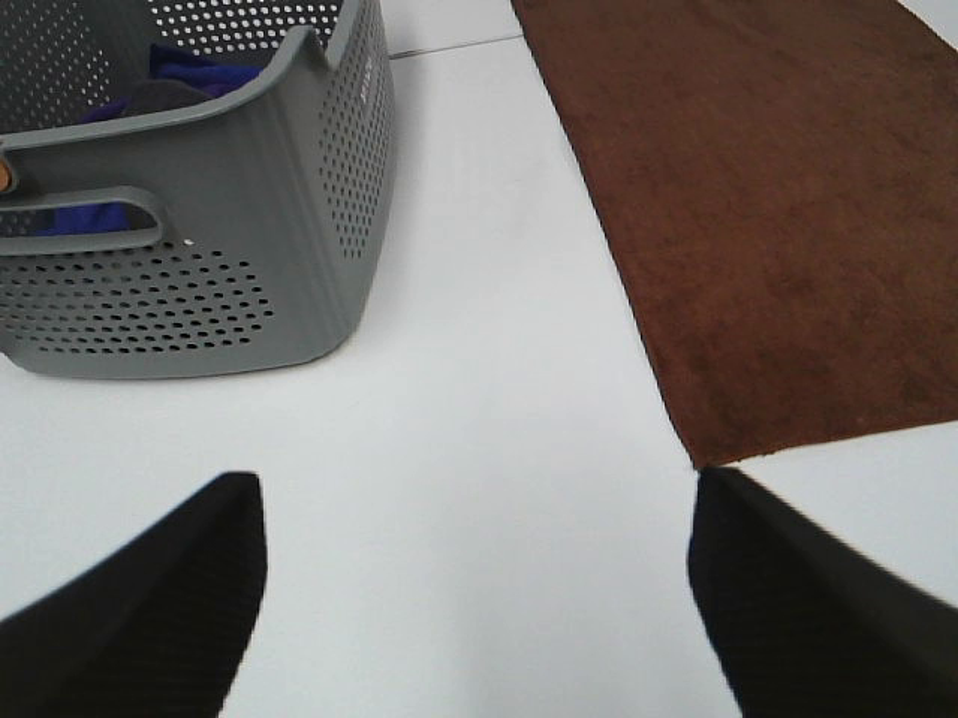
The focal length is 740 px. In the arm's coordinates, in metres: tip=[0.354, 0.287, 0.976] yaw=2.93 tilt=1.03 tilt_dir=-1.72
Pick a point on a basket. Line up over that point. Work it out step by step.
Basket: at (261, 186)
Where the gripper would land: below the image
Offset right in the image ≈ -0.111 m
Offset up in the image ≈ 0.223 m
Image right, in the arm's axes = (cos(yaw), sin(yaw)) = (cos(2.93), sin(2.93)) = (-0.978, 0.210)
Image up, in the arm's axes = (-sin(yaw), cos(yaw)) = (-0.210, -0.978)
Move = offset right * image right + offset up * image up = -0.111 * (-0.978, 0.210) + 0.223 * (-0.210, -0.978) = (0.062, -0.241) m
Target = tip + move = (0.354, 0.287) + (0.062, -0.241) = (0.416, 0.046) m
Length of the move = sqrt(0.062^2 + (-0.241)^2) = 0.249 m
Lined up already (within 0.02 m)? 0.249 >= 0.02, so no
